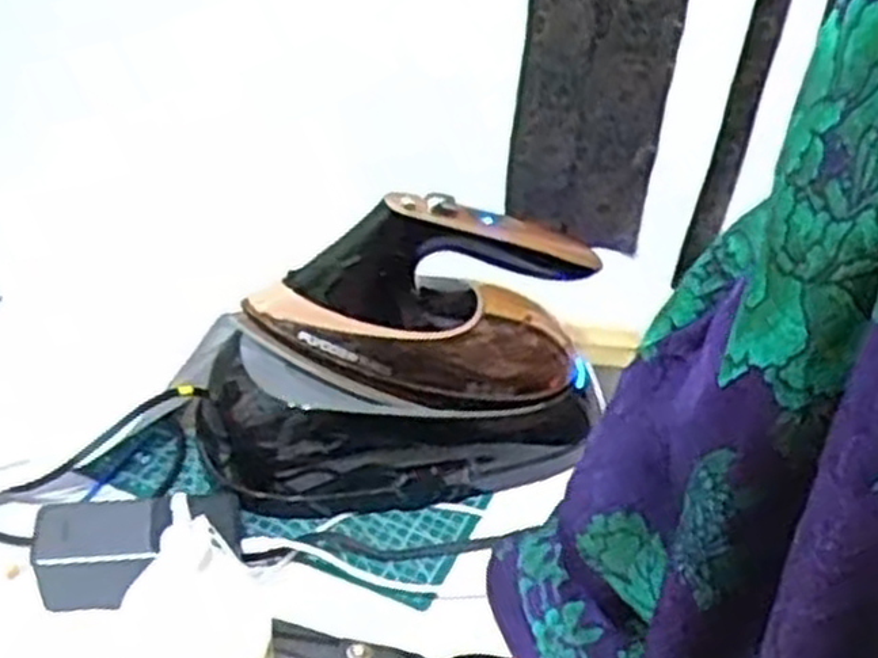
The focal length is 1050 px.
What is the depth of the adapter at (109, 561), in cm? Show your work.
Endpoints: (30, 550), (158, 550)
Real span ≈ 8.7 cm
Apparent span = 158 − 30 = 128 px
Distance = focal length × real span ÷ apparent span = 1050 × 8.7 ÷ 128 = 71.4 cm
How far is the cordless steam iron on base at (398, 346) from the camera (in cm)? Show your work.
Endpoints: (194, 405), (603, 402)
Real span ≈ 30.1 cm
Apparent span = √((603 − 194)² + (405 − 402)²) = 409 px
Distance = focal length × real span ÷ apparent span = 1050 × 30.1 ÷ 409 = 77.3 cm
